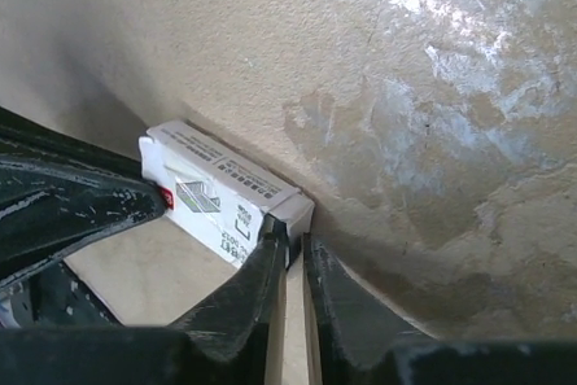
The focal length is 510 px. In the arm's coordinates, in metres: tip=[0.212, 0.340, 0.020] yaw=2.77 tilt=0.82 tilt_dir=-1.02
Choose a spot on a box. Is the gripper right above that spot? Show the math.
Box: at (214, 193)
Going straight down, the gripper lands at: (296, 243)
Gap right in the picture ≈ -0.026 m
Gap up in the picture ≈ 0.011 m
Picture right, in the arm's axes = (cos(yaw), sin(yaw)) = (cos(2.77), sin(2.77)) = (-0.932, 0.363)
Picture up, in the arm's axes = (-sin(yaw), cos(yaw)) = (-0.363, -0.932)
Move = gap right × picture right + gap up × picture up = -0.026 × (-0.932, 0.363) + 0.011 × (-0.363, -0.932) = (0.020, -0.020) m
Target = tip + move = (0.212, 0.340) + (0.020, -0.020) = (0.232, 0.320) m
Distance to move = √(0.020² + (-0.020)²) = 0.028 m
Lined up (within 0.02 m)? 0.028 ≥ 0.02, so no
